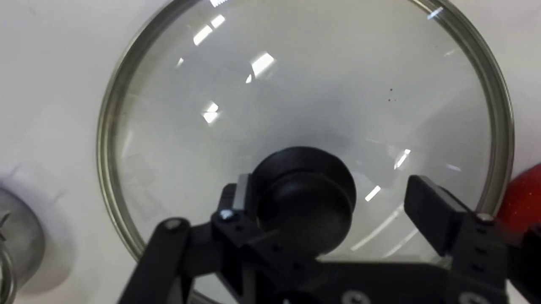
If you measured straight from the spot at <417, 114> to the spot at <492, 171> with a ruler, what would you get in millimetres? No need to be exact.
66 millimeters or so.
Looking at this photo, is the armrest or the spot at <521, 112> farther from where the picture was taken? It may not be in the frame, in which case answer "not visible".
not visible
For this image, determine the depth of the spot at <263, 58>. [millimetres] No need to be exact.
It's roughly 189 millimeters from the lens.
